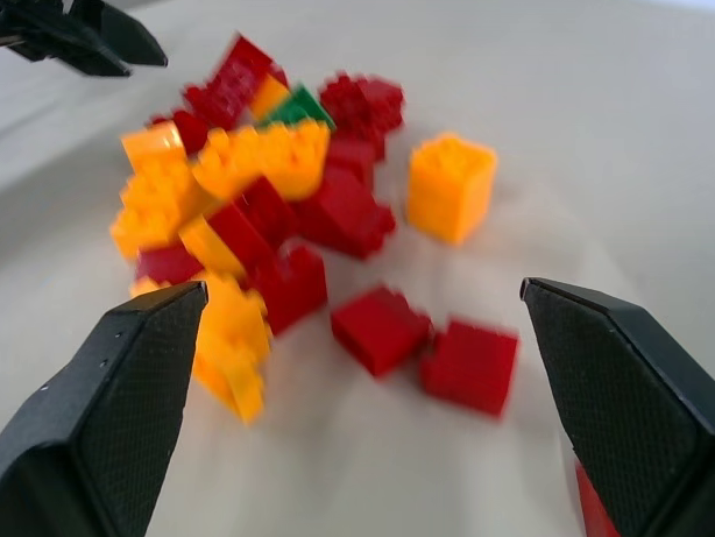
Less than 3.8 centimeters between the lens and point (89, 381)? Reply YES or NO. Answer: NO
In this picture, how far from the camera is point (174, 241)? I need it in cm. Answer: 22.0 centimeters
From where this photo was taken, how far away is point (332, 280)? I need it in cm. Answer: 21.7 centimeters
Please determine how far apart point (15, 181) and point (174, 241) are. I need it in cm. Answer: 16.2 centimeters
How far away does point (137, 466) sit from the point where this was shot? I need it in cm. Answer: 6.6 centimeters
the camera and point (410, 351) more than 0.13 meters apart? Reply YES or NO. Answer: YES
